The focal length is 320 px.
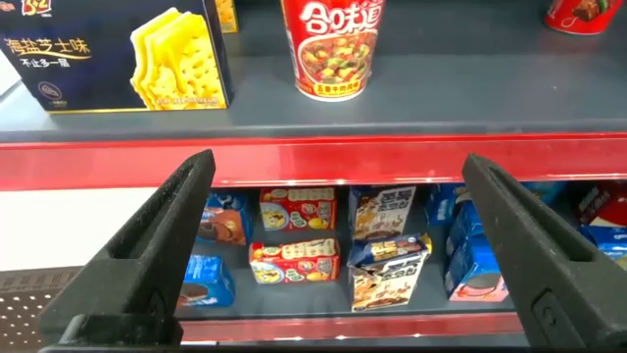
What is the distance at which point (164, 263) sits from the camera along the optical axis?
0.275 feet

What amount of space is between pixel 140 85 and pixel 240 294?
42.1 cm

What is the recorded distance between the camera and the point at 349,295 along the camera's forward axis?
22.45 inches

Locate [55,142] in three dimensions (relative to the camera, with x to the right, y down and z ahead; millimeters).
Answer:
(-211, -30, 257)

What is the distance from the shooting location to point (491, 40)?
1.215 feet

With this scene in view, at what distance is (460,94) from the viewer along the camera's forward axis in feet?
0.960

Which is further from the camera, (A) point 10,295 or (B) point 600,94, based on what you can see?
(B) point 600,94

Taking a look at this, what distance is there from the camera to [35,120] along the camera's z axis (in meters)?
0.266

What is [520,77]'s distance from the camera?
313mm

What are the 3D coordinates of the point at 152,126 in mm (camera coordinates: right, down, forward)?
(-135, -44, 264)

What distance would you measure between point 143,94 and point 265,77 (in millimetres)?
111

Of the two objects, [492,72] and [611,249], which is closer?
[492,72]

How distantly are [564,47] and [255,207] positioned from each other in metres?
0.548

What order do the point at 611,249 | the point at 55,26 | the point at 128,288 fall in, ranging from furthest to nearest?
the point at 611,249
the point at 55,26
the point at 128,288

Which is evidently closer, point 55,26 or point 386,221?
point 55,26

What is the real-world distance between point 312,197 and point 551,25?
43.0 centimetres

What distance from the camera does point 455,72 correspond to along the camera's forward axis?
1.054ft

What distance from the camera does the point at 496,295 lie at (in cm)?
54.5

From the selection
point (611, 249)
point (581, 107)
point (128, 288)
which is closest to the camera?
point (128, 288)

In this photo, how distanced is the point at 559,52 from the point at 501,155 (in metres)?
0.192

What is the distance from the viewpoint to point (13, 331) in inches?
9.88

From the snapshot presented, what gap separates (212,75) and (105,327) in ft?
0.750

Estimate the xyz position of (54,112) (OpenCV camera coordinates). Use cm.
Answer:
(-22.6, -5.8, 27.4)
